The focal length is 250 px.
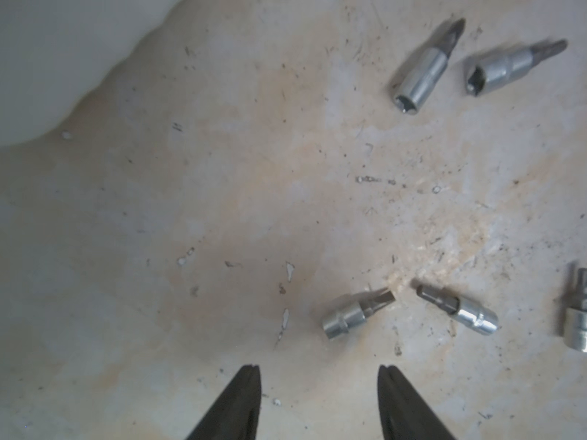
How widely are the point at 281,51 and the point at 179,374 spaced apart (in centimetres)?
13.9

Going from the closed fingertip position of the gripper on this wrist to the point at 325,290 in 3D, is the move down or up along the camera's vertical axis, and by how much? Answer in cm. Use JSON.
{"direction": "up", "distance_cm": 2.5}

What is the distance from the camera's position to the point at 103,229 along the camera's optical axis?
0.363 ft

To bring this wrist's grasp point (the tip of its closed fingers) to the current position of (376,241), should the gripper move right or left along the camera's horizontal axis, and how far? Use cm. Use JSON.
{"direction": "right", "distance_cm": 2.9}

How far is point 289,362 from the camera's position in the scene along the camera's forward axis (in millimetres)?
113

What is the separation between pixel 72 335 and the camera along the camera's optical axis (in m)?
0.12

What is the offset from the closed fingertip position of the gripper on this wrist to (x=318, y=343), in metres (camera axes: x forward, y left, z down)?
(0.018, -0.005, 0.000)

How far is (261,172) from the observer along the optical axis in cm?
10.1

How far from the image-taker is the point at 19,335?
0.403 feet

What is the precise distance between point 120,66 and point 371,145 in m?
0.10

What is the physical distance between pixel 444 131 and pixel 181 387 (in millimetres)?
158

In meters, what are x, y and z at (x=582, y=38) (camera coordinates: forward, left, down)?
(0.084, -0.104, -0.061)

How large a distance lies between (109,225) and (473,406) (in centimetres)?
18.5

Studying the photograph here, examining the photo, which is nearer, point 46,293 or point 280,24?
point 280,24

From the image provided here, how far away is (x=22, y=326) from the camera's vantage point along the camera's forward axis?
122 mm

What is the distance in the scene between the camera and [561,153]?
9.0cm

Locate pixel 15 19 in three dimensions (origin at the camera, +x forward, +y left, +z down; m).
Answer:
(0.094, 0.095, -0.064)

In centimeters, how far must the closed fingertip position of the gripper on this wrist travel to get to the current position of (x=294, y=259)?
4.0

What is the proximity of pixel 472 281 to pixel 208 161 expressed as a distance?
0.398 ft

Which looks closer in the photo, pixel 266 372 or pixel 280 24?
pixel 280 24

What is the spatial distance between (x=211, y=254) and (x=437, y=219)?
0.317 feet

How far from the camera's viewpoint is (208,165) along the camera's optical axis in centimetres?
10.3

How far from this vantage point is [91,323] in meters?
0.12

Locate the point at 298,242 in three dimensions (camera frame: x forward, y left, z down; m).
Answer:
(0.105, -0.003, 0.009)
